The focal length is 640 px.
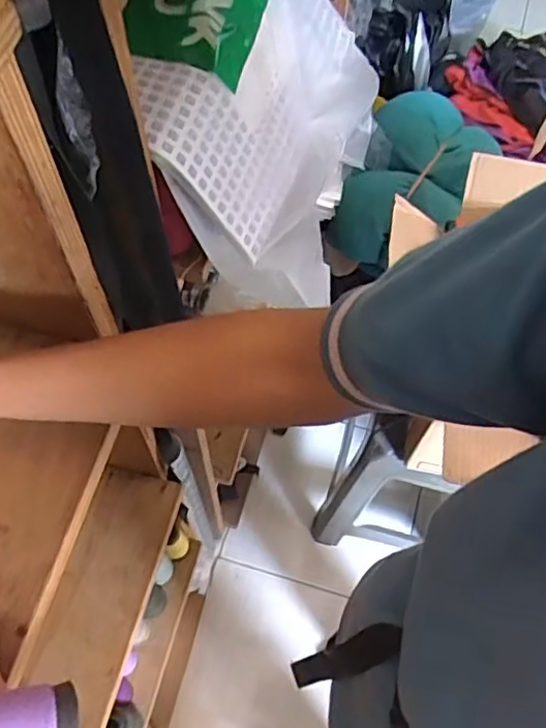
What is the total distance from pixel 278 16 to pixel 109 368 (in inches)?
14.85

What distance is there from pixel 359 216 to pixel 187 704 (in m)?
1.018

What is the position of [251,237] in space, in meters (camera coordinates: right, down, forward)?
(-0.018, -0.107, 0.560)

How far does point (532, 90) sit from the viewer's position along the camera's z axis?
1663mm

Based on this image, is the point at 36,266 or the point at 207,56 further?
the point at 207,56

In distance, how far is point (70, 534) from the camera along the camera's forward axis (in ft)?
1.410

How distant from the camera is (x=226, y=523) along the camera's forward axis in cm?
133.8

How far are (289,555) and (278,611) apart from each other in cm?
12.4

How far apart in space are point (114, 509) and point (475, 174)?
65.3 cm

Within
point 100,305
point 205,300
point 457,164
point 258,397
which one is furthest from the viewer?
point 457,164

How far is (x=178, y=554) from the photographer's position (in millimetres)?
984

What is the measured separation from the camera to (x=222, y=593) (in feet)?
4.361

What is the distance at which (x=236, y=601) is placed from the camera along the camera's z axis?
1325 mm

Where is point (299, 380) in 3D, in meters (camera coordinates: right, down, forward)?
(0.016, 0.010, 0.378)

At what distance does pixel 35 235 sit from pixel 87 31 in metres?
0.113

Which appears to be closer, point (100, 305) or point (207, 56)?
point (100, 305)

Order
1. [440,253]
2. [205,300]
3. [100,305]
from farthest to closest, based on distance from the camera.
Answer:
[205,300] → [100,305] → [440,253]

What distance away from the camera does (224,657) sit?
4.173ft

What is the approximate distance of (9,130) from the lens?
0.316m

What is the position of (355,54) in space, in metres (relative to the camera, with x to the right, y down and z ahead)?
(0.086, -0.318, 0.686)

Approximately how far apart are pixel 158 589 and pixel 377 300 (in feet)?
2.647

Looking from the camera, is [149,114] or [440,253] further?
[149,114]

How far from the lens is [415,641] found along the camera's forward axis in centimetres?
33.1
